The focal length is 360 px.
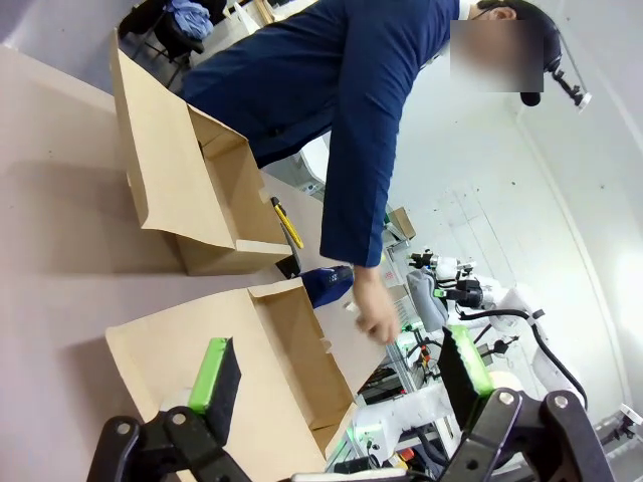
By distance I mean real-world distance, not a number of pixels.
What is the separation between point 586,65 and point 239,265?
9.766 feet

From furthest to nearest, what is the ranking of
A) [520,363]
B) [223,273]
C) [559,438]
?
1. [520,363]
2. [223,273]
3. [559,438]

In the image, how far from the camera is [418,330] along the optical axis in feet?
7.389

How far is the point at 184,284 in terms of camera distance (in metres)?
0.452

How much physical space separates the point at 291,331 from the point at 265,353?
0.211m

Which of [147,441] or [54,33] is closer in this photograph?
[147,441]

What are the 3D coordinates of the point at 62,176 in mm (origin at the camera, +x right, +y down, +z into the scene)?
(-285, -77, 326)

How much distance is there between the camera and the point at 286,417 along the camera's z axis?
1.230ft

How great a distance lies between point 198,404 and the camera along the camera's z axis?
0.316 ft

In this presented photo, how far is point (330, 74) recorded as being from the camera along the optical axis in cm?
65.5

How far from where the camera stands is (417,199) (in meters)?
3.352

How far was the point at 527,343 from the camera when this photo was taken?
2.614 meters

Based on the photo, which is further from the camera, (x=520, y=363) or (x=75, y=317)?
(x=520, y=363)

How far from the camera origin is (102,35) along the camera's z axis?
1.514 metres

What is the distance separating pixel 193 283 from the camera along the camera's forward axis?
471mm

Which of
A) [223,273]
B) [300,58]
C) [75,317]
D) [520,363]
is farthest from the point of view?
[520,363]

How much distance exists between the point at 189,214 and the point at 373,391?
7.877 feet

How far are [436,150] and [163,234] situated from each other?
3301 millimetres

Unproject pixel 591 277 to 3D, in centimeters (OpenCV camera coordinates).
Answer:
(250.7, 29.2, 273.0)

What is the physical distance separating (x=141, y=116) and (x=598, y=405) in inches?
153.58

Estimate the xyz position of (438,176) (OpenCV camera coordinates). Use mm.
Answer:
(1112, -667, 3306)

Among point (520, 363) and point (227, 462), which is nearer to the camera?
point (227, 462)

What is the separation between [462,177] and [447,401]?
2.721 m
